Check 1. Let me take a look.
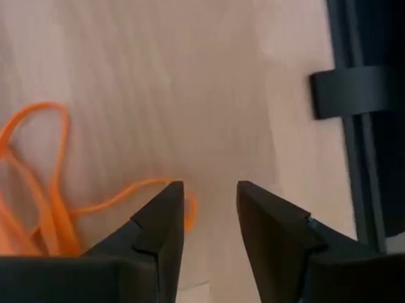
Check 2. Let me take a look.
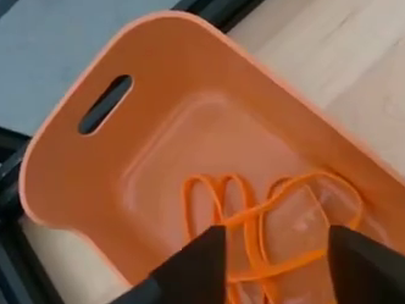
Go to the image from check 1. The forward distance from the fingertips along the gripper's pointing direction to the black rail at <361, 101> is 5.7 centimetres.
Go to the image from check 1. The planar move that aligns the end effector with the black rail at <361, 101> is 8.4 centimetres right and 2.6 centimetres up.
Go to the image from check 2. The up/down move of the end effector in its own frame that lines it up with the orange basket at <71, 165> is 0.3 centimetres up.
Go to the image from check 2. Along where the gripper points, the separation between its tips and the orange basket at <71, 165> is 6.6 centimetres.
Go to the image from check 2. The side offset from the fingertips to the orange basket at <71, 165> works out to 8.5 centimetres left.
